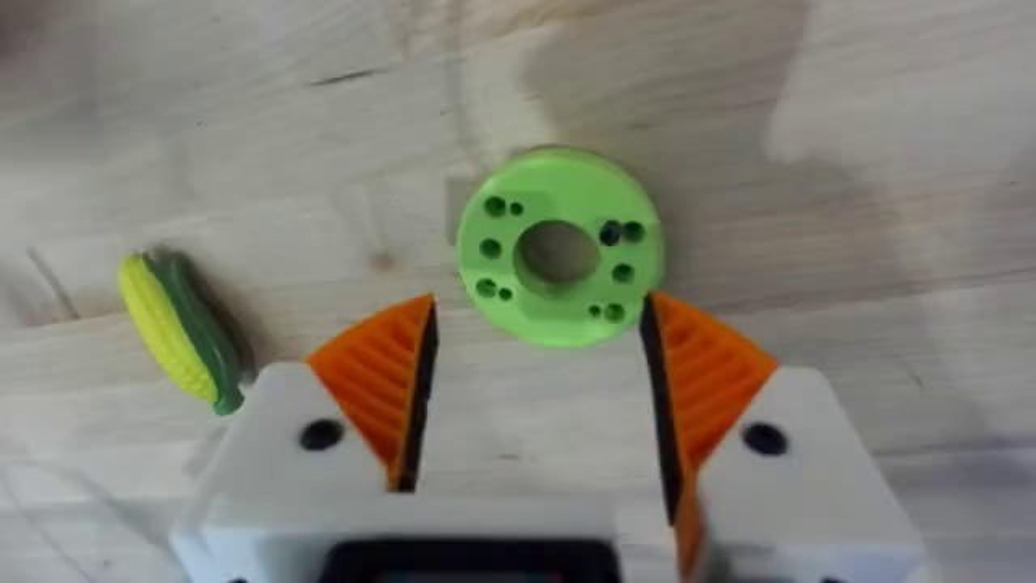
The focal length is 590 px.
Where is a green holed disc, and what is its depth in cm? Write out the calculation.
Pixel: (562, 185)
Edges: (458, 246), (662, 246)
Size in the image = 662 - 458 = 204 px
Physical size: about 8.7 cm
Distance from the camera = focal length * physical size / size in the image = 590 * 8.7 / 204 = 25.2 cm
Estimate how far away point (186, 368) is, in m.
0.30
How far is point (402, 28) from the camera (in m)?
0.24
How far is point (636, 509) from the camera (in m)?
0.34
